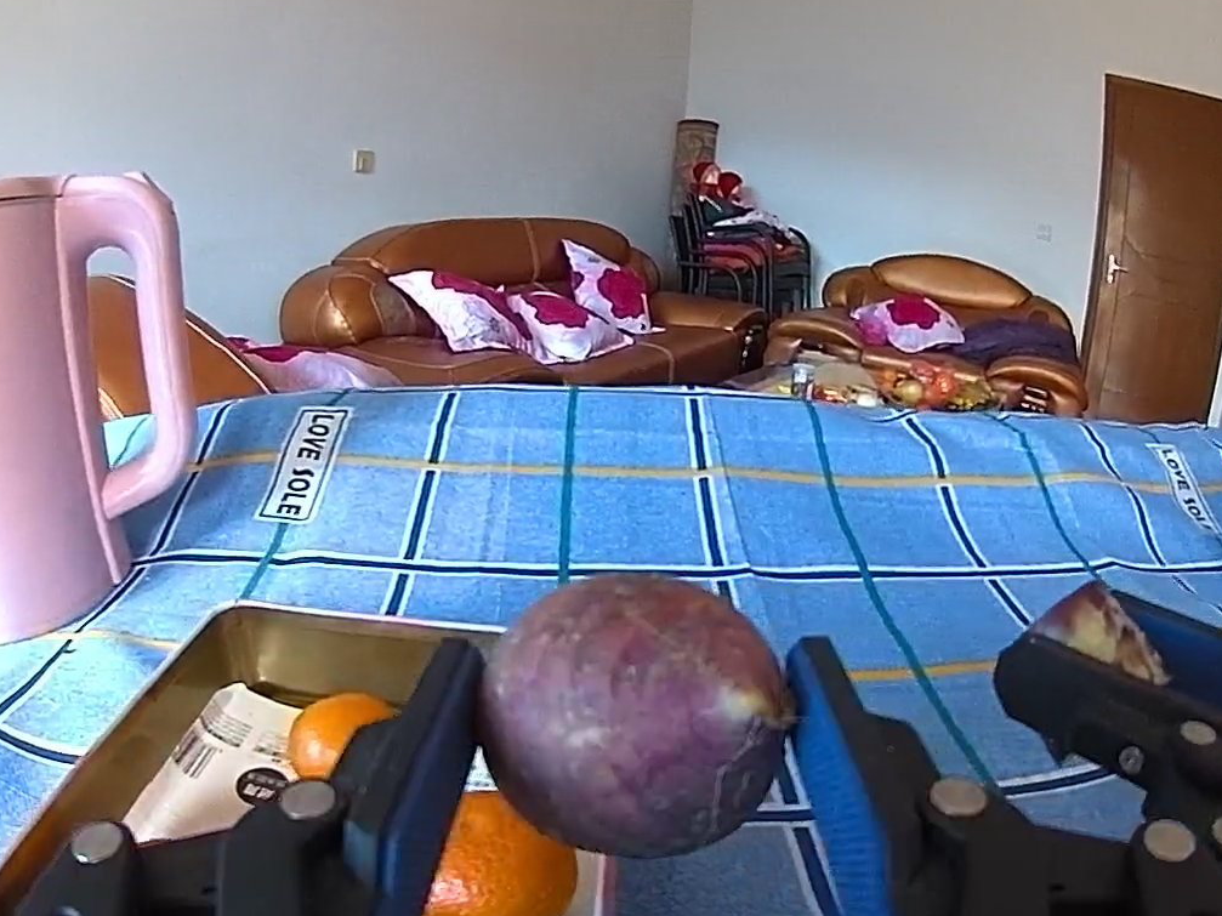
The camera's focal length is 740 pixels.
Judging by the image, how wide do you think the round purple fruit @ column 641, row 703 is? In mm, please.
Approx. 45 mm
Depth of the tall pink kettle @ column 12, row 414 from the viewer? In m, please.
Approx. 0.247 m
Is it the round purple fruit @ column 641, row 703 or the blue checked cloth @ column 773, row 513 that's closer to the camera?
The round purple fruit
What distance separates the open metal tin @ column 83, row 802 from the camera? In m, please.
Approx. 0.148 m
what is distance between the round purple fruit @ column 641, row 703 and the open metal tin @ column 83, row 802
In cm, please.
Approx. 17.3 cm
